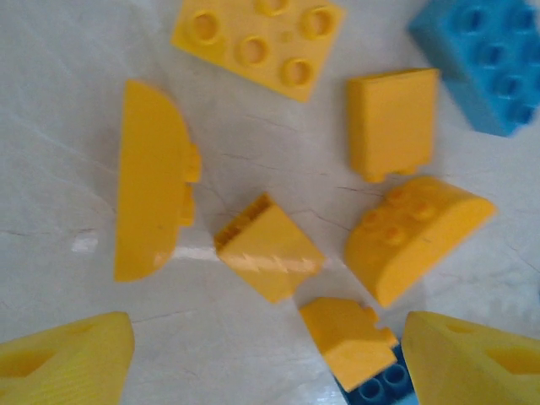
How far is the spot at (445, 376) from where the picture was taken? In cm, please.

The range from the camera to the spot at (445, 376) is 7.3 centimeters.

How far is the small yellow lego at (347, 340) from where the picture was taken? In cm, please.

The range from the camera to the small yellow lego at (347, 340) is 14.5 centimeters.

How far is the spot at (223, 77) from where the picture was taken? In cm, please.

The range from the camera to the spot at (223, 77) is 12.2 centimeters.

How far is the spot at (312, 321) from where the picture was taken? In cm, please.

The range from the camera to the spot at (312, 321) is 16.1 centimeters.

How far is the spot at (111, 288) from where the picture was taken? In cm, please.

The range from the camera to the spot at (111, 288) is 14.2 centimeters.

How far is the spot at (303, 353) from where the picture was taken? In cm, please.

The range from the camera to the spot at (303, 353) is 18.5 centimeters.

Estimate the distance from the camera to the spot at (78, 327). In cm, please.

The camera sees the spot at (78, 327) at a depth of 7.9 centimeters.

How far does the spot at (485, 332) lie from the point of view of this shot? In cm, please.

The estimated depth of the spot at (485, 332) from the camera is 7.5 centimeters.

